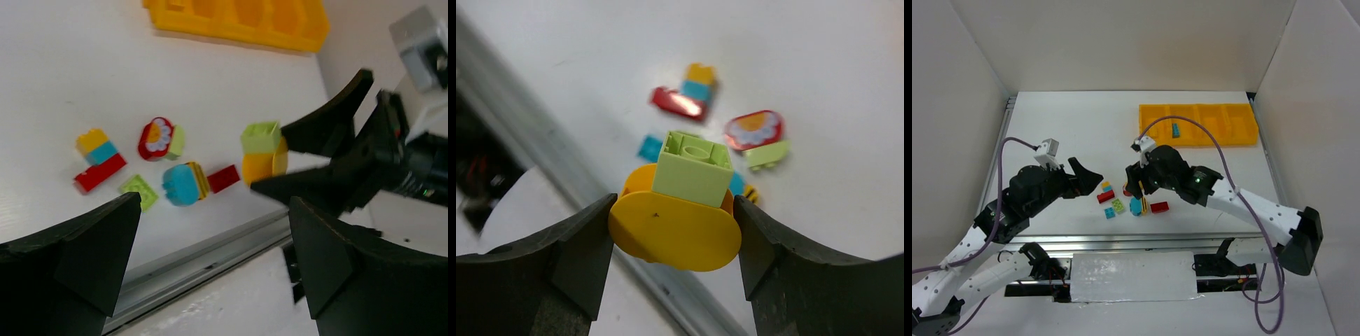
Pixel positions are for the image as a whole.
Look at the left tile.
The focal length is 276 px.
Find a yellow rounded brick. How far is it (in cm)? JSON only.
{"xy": [260, 167], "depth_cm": 26.7}
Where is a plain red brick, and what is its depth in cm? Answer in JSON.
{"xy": [224, 178], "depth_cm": 47.3}
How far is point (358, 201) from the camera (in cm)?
22.3
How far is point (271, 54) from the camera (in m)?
0.658
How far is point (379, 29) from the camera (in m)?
0.692
